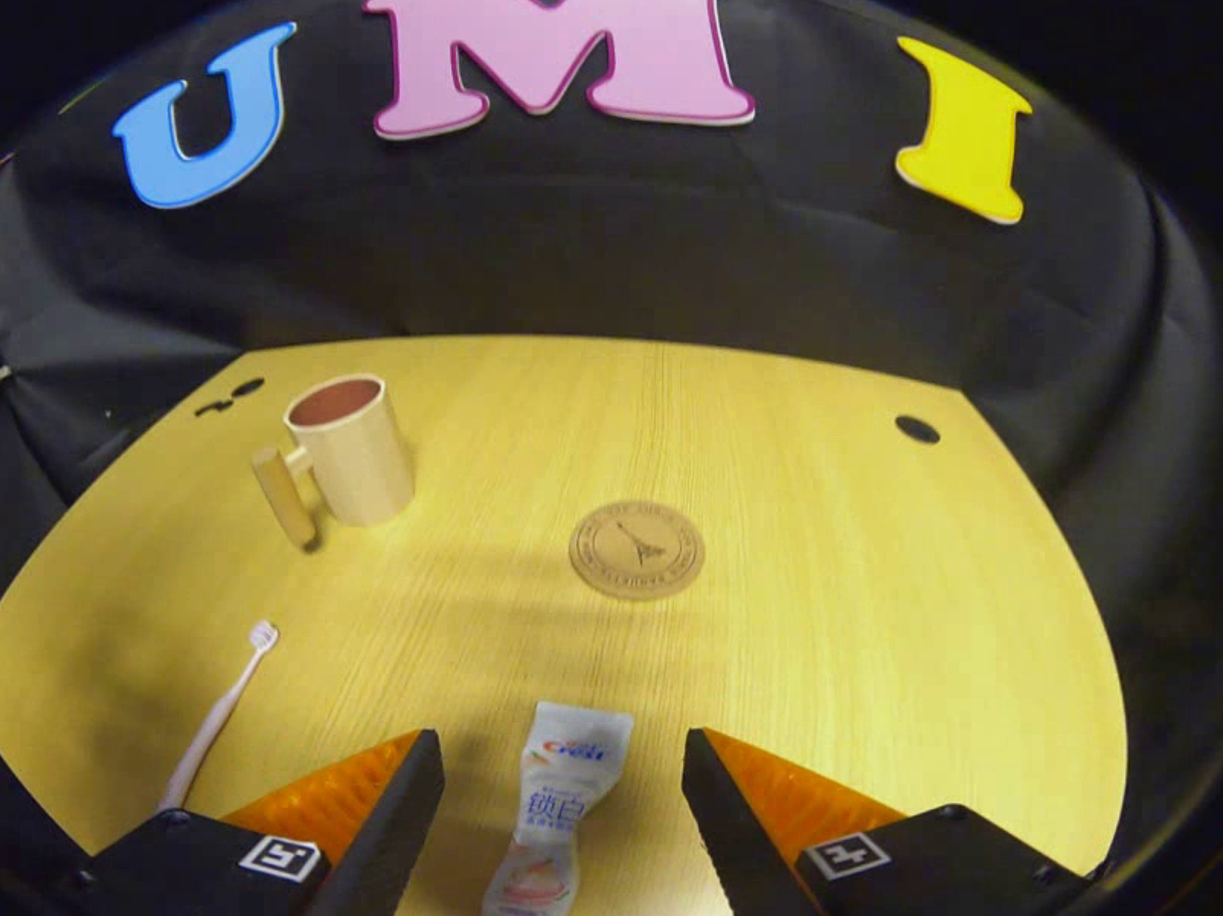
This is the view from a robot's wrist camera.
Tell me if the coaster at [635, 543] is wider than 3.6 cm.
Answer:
Yep.
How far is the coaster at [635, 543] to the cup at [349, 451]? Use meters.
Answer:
0.201 m.
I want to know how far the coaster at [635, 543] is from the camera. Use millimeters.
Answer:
321 mm.
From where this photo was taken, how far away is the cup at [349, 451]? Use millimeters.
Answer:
300 mm.
